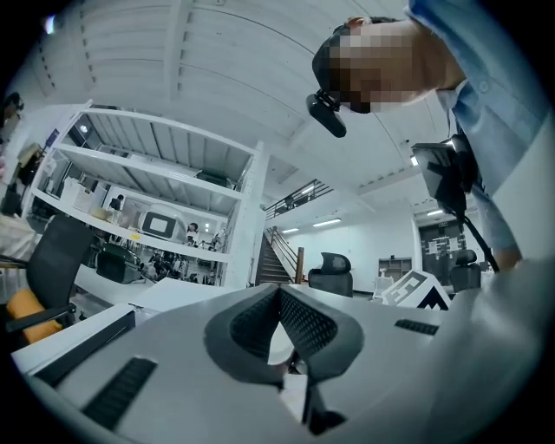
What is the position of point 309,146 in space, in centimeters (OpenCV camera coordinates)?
(52.8, -125.5, 198.6)

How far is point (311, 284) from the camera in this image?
847 mm

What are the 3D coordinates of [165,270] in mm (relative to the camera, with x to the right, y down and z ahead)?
(-1200, 527, 1097)

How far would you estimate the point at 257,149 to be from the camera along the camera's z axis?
1.011 metres

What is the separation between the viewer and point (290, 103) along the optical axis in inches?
52.62

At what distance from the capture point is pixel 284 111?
1.456m

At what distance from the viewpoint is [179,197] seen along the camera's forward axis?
40.74 inches

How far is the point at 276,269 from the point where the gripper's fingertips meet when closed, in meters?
4.105

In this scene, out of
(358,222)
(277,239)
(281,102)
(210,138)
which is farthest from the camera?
(277,239)

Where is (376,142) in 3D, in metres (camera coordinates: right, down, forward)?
(1.556, -1.246, 1.578)

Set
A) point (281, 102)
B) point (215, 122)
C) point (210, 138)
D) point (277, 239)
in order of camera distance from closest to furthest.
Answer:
point (210, 138), point (281, 102), point (215, 122), point (277, 239)

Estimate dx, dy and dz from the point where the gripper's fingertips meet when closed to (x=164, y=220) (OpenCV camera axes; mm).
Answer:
(-774, -61, 615)

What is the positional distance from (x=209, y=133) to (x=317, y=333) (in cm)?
119.3

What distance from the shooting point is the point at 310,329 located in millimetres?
67

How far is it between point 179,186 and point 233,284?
37.83 inches

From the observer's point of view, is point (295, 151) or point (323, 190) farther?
point (323, 190)

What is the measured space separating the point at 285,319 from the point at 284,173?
531.9 centimetres

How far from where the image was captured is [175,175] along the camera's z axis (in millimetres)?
671

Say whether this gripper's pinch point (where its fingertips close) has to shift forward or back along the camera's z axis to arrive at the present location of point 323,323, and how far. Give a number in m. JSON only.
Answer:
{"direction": "back", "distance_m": 0.048}

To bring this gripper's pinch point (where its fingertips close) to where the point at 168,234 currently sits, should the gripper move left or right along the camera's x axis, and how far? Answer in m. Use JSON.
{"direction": "left", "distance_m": 0.731}

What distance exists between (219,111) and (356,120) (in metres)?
1.899

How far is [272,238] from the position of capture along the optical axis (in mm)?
5206

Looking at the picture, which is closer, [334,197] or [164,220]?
[164,220]

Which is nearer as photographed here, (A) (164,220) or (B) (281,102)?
(A) (164,220)

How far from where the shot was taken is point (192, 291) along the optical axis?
13.03 inches

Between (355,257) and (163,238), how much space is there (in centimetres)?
432.4

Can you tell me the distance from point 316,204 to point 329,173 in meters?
1.504
